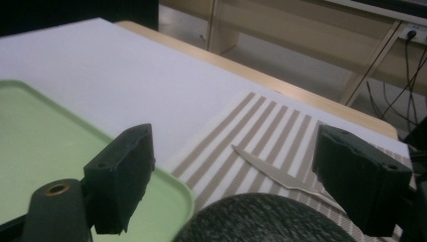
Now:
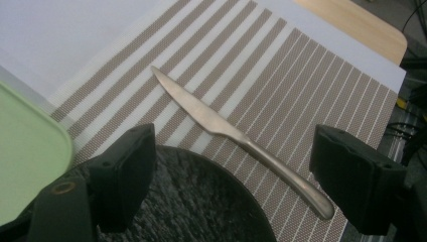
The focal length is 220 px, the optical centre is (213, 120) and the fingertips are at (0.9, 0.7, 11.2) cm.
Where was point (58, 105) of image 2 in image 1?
[171, 171]
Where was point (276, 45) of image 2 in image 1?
[310, 131]
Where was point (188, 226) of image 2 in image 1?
out of view
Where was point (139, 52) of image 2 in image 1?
[220, 136]
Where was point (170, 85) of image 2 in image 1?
[248, 156]
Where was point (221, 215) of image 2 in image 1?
out of view
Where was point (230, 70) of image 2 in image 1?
[285, 146]
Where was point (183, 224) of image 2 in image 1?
out of view
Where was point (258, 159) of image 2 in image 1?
[330, 206]
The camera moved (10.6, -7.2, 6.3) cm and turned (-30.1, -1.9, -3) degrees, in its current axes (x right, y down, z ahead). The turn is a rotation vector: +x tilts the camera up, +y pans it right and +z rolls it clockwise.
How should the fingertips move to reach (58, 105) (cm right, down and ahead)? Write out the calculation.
Same point in image 1: (171, 171)
Lens distortion: small
Corrected for the turn = (171, 171) rotated by (30.1, 1.9, 3) degrees = (178, 50)
Disparity in x = 178 − 58 = 120 px
Pixels from centre = 178 − 213 = -35 px
Depth = (focal length × move right − pixels from centre × move ahead) ÷ disparity = (220 × 10.6 − (-35) × 6.3) ÷ 120 = (2332 − (-220.5)) ÷ 120 = 2552.5 ÷ 120 = 21.3 cm
Right of the camera = (x − centre x) × depth ÷ focal length = (58 − 213) × 21.3 ÷ 220 = -15.0 cm
Down from the camera = (y − centre y) × depth ÷ focal length = (105 − 120) × 21.3 ÷ 220 = -1.5 cm
Offset = (right, down, depth) − fingertips = (-15.0, -1.5, 21.3) − (0.9, 0.7, 11.2) = (-15.9, -2.2, 10.1) cm
Between the fingers? no
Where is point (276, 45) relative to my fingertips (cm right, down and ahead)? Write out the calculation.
Same point in image 1: (310, 131)
Lens distortion: small
Corrected for the turn = (310, 131) rotated by (30.1, 1.9, 3) degrees = (334, 12)
Disparity in x = 334 − 276 = 58 px
Pixels from centre = 334 − 213 = 121 px
Depth = (focal length × move right − pixels from centre × move ahead) ÷ disparity = (220 × 10.6 − 121 × 6.3) ÷ 58 = (2332 − 762.3) ÷ 58 = 1569.7 ÷ 58 = 27.1 cm
Right of the camera ≈ 7.9 cm
Down from the camera ≈ -9.3 cm
Offset = (right, down, depth) − fingertips = (7.9, -9.3, 27.1) − (0.9, 0.7, 11.2) = (7.0, -10.0, 15.9) cm
Between the fingers? no
